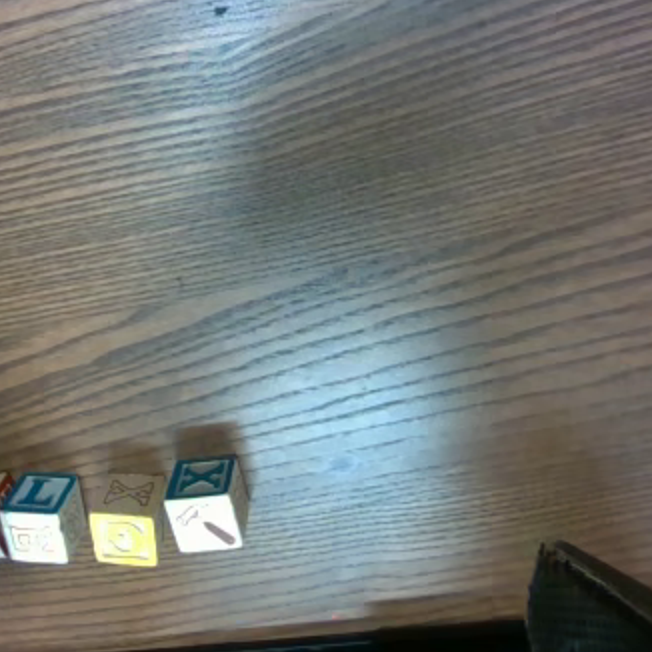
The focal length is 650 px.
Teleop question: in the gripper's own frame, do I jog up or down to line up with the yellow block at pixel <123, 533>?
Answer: down
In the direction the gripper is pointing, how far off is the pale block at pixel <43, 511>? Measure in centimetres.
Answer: 16.6 centimetres
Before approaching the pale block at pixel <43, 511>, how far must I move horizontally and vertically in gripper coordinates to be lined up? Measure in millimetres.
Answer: left: 87 millimetres, down: 125 millimetres
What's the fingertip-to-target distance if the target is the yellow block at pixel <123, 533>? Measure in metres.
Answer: 0.212 metres
